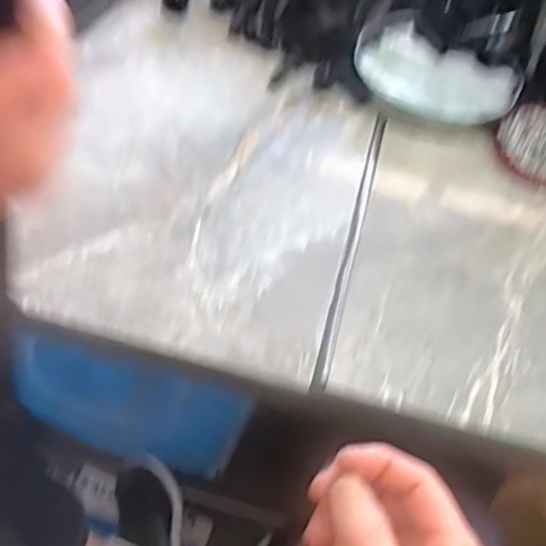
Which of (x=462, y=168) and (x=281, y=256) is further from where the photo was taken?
(x=462, y=168)

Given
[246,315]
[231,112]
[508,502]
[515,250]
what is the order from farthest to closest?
1. [508,502]
2. [231,112]
3. [515,250]
4. [246,315]

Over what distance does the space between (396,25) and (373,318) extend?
0.893 ft

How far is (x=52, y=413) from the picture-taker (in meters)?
1.110

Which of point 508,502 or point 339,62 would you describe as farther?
point 508,502

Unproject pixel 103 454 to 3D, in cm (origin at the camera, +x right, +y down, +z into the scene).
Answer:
(-26.9, 28.8, 93.4)

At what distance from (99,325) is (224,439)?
2.429ft

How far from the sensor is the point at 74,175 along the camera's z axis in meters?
0.447

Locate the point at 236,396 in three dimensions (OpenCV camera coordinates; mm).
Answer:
(-67, 228, 1101)

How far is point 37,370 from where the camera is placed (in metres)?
1.118

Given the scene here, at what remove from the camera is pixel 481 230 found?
0.456m

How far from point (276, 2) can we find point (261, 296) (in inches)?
11.17

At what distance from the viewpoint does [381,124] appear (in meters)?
0.502

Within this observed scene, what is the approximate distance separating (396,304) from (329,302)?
0.047m

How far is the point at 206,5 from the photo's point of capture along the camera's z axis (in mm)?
553

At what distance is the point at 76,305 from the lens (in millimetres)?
400

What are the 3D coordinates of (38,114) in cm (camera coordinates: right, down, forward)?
(-6.7, -4.5, 17.4)

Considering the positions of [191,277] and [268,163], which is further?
[268,163]

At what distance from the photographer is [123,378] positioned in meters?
1.136

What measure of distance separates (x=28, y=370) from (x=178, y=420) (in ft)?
0.976

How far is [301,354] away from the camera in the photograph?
15.53 inches

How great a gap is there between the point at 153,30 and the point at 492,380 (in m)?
0.405

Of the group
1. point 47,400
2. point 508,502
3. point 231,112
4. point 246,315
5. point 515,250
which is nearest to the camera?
point 246,315
